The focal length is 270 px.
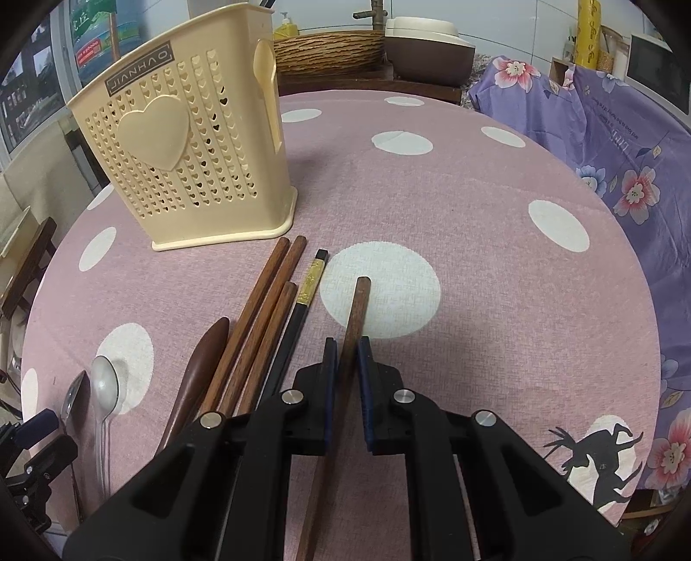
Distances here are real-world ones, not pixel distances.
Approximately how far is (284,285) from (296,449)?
0.329 feet

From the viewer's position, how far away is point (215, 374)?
0.388ft

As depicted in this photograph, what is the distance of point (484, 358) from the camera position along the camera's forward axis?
0.398 ft

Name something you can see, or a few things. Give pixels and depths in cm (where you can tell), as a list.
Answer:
- gold band (309, 285)
- round table (496, 302): 14.1 cm
- smooth brown wooden handle (207, 349): 12.1 cm
- purple floral cloth (604, 151)
- dark brown wooden chopstick (358, 310): 14.1 cm

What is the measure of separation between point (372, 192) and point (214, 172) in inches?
4.90

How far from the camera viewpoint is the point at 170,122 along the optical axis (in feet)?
0.340

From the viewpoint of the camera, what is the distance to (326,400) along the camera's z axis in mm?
77

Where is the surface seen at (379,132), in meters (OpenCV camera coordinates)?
(0.041, -0.180, 0.291)

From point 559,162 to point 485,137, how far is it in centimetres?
12.1

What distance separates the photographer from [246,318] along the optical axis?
0.139 metres

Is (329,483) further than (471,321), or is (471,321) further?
(471,321)

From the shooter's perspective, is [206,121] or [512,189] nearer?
[206,121]

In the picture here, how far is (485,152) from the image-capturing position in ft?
0.851

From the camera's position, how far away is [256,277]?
16.4 cm

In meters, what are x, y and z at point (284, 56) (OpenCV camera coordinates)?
(-0.174, -0.631, 0.543)

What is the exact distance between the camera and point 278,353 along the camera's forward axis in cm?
12.6

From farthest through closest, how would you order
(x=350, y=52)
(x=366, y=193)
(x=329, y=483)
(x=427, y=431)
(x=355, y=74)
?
(x=355, y=74) > (x=350, y=52) > (x=366, y=193) > (x=329, y=483) > (x=427, y=431)

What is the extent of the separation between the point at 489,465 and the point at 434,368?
0.250ft
